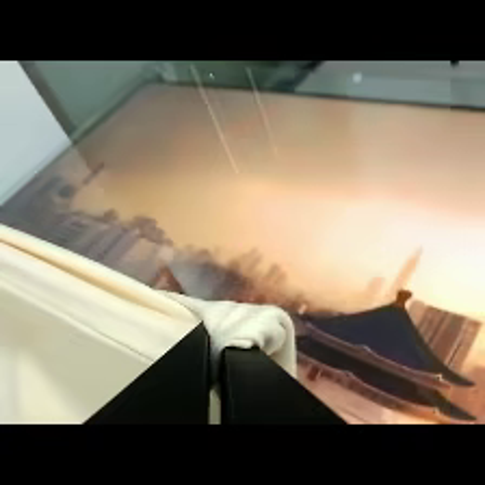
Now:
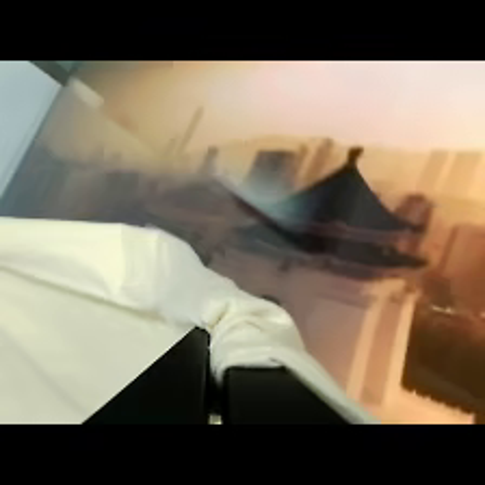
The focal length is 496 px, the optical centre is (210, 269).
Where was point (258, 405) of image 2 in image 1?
on the gripper
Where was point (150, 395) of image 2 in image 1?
on the gripper
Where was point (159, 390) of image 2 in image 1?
on the gripper
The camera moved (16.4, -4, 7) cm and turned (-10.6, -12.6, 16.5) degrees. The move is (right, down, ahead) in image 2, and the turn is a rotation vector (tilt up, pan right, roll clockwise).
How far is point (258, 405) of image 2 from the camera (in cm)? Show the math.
Match in image 1: it moves with the camera, so can't triangulate
Depth ~ 12.9 cm
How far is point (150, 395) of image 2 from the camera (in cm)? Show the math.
Match in image 1: it moves with the camera, so can't triangulate
Depth ~ 13.8 cm
